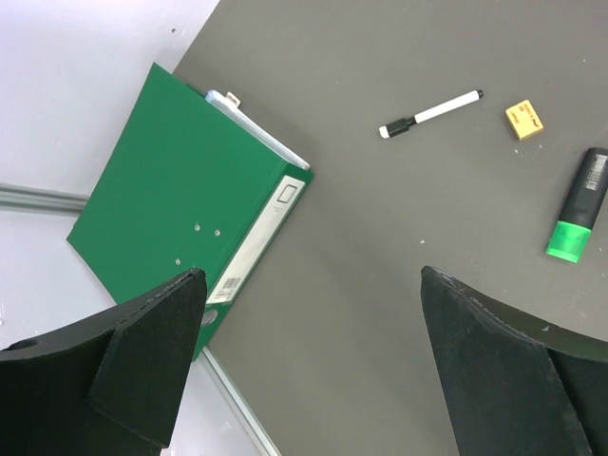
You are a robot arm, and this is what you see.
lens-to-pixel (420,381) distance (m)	0.399
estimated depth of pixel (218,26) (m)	0.567
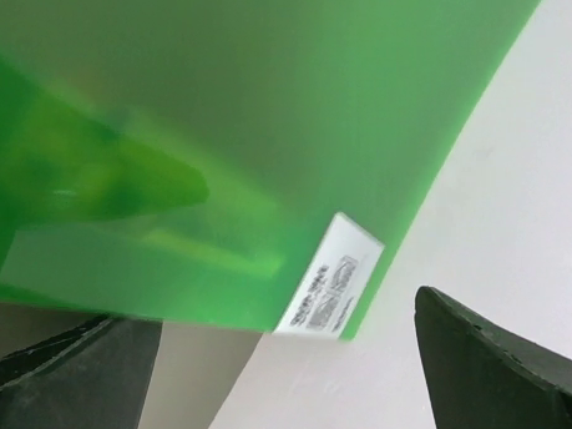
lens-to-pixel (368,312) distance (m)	0.263
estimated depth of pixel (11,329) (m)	0.117
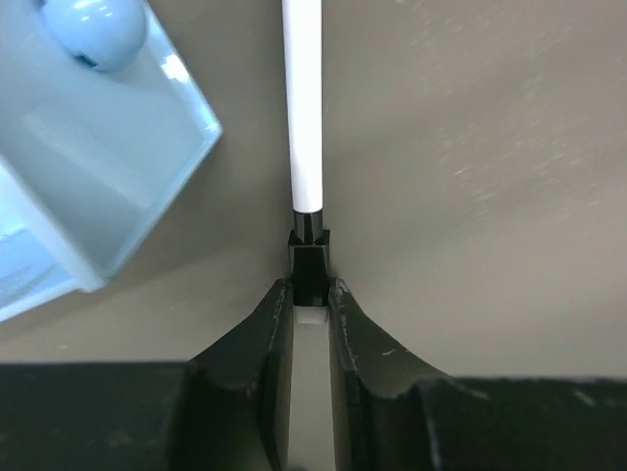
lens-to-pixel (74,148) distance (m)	0.069
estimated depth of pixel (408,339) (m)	0.159
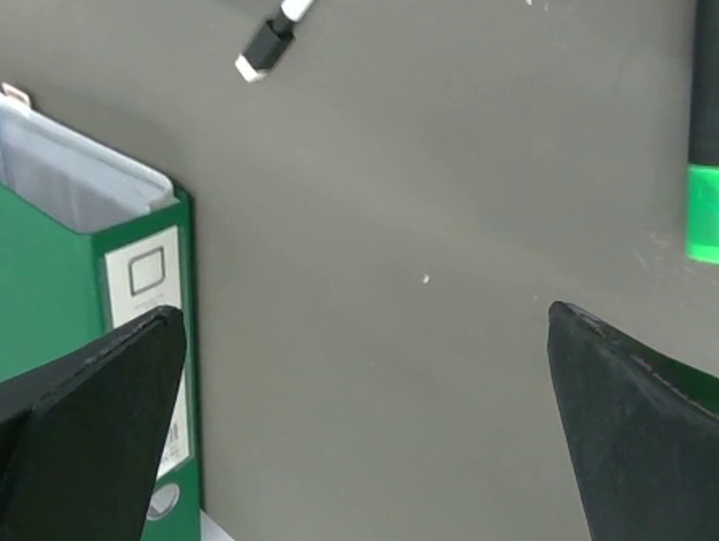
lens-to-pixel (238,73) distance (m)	0.315
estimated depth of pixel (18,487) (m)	0.083
